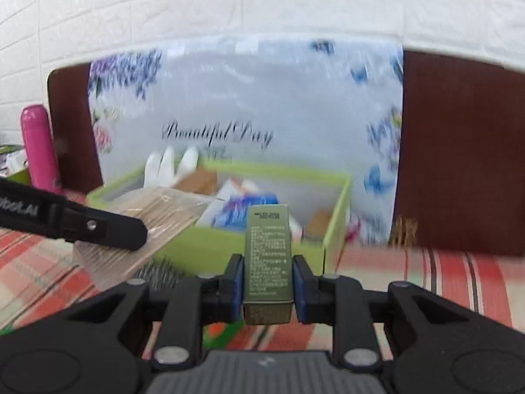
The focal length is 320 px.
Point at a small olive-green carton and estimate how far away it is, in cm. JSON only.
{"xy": [266, 249], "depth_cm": 12.7}
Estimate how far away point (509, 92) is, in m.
0.282
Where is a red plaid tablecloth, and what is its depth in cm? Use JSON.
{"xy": [459, 280], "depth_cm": 31.1}
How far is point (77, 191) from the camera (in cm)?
58.7
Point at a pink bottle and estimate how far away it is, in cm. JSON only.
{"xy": [39, 145], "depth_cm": 50.6}
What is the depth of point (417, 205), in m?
0.369
